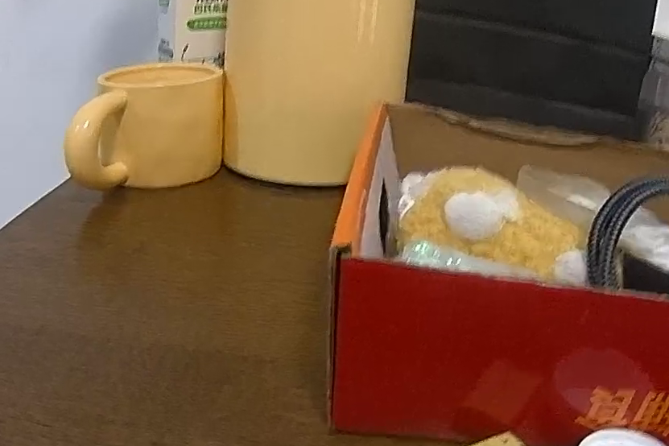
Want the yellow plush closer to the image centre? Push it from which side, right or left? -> Right.
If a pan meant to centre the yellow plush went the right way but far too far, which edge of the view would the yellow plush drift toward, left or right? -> Left.
